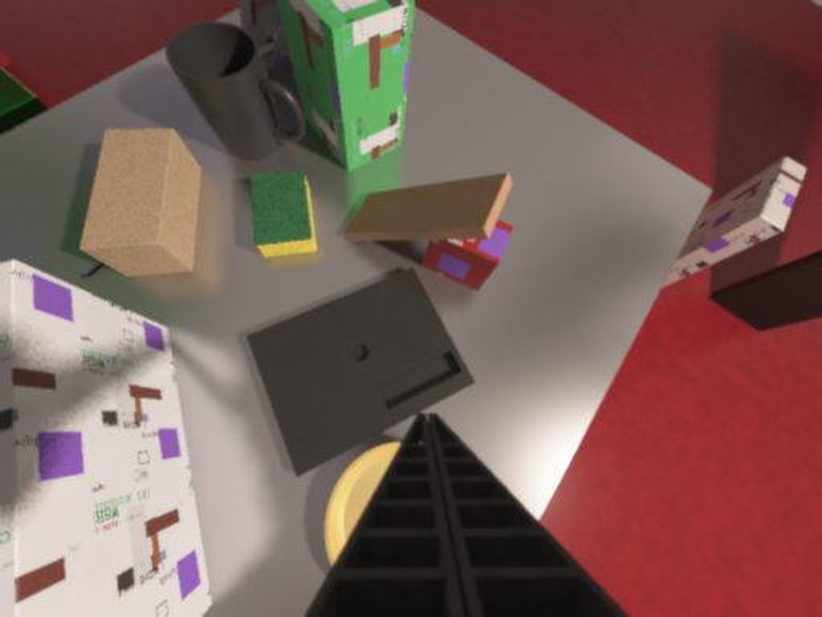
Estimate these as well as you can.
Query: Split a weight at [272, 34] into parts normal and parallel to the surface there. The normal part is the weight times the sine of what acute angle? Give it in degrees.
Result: 33 degrees
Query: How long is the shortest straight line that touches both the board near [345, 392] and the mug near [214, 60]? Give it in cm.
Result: 19 cm
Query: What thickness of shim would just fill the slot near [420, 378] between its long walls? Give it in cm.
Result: 2 cm
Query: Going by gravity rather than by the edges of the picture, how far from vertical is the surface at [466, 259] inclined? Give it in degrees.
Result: 1 degree
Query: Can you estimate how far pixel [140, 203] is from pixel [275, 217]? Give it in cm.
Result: 11 cm
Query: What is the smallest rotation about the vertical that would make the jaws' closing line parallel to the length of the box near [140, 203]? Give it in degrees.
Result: 82 degrees
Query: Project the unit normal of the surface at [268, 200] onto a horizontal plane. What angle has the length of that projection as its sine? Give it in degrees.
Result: 0 degrees
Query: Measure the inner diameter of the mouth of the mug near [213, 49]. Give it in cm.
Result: 7 cm
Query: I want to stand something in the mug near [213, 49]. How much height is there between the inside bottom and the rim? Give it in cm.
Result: 10 cm
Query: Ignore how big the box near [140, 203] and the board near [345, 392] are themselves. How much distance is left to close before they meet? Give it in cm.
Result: 10 cm
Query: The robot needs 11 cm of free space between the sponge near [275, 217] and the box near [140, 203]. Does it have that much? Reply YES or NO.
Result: NO
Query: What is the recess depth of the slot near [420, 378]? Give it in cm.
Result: 1 cm
